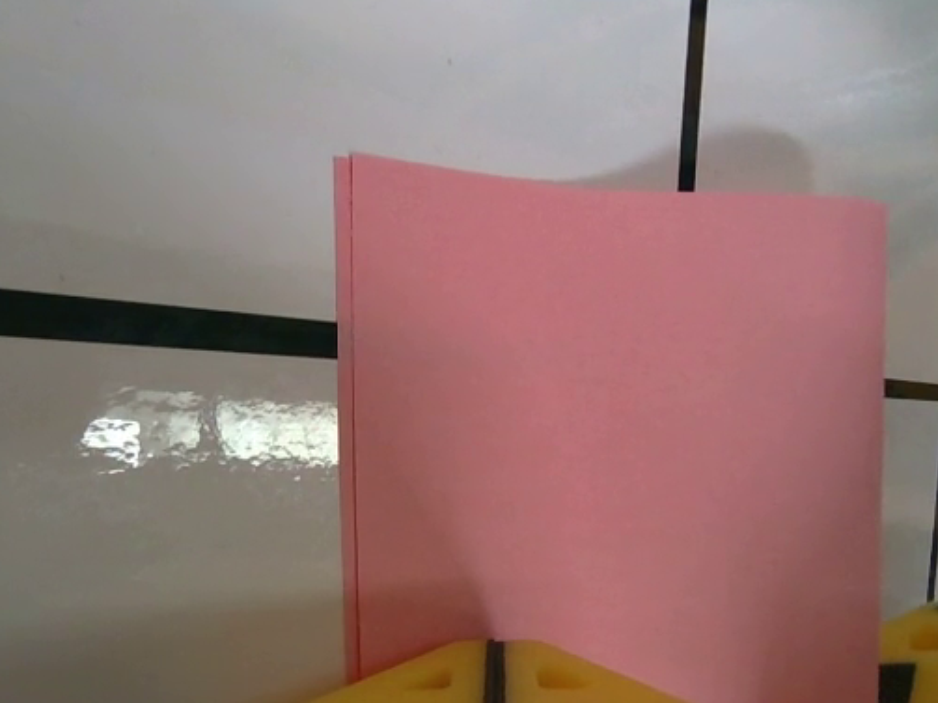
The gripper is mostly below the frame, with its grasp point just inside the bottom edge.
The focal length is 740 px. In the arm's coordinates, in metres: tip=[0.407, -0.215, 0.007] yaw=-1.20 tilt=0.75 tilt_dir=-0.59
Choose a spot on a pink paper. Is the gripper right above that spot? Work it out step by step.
Pink paper: pixel (612, 401)
Where the gripper would land: (483, 667)
Gap right in the picture ≈ 0.019 m
Gap up in the picture ≈ 0.033 m
Picture right, in the arm's axes = (cos(yaw), sin(yaw)) = (cos(-1.20), sin(-1.20)) = (0.362, -0.932)
Picture up, in the arm's axes = (-sin(yaw), cos(yaw)) = (0.932, 0.362)
Move = gap right × picture right + gap up × picture up = 0.019 × (0.362, -0.932) + 0.033 × (0.932, 0.362) = (0.038, -0.006) m
New position = tip + move = (0.407, -0.215) + (0.038, -0.006) = (0.445, -0.221) m
Length of the move = √(0.038² + (-0.006)²) = 0.038 m
Lined up (within 0.02 m)? 0.038 ≥ 0.02, so no
